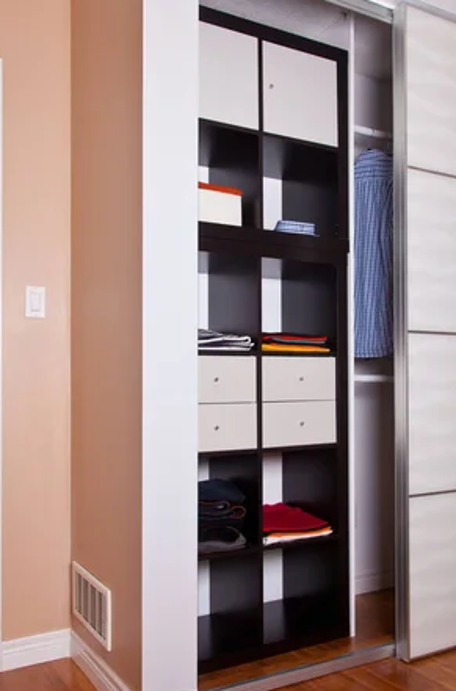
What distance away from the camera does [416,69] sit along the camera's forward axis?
264cm

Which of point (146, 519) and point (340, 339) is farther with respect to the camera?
point (340, 339)

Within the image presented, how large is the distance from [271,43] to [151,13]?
633 millimetres

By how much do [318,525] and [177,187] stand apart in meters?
1.33

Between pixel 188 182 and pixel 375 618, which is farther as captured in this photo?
pixel 375 618

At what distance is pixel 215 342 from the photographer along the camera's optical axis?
2453 mm

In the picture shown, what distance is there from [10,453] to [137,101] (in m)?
1.31

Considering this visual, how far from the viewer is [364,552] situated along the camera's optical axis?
3391 millimetres

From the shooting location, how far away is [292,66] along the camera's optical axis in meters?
2.63

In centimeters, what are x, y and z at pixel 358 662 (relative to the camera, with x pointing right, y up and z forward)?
(44, -107, 258)

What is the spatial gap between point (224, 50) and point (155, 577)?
1.69 m

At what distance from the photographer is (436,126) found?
2688 millimetres

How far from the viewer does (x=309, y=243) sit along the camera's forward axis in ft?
8.58

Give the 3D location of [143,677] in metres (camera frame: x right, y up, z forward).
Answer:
(-0.23, -0.90, 2.09)

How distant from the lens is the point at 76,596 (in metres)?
2.68

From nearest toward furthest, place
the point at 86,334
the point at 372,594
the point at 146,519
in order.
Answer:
the point at 146,519
the point at 86,334
the point at 372,594

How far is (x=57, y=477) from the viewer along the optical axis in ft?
8.98

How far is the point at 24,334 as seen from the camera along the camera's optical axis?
2.69 meters

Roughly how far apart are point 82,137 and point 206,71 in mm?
517

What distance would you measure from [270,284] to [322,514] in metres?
0.91

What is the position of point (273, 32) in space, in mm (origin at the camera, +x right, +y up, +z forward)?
(161, 1110, 2582)

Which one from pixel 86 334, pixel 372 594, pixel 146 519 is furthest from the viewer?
pixel 372 594

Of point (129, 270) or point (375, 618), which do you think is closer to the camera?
point (129, 270)
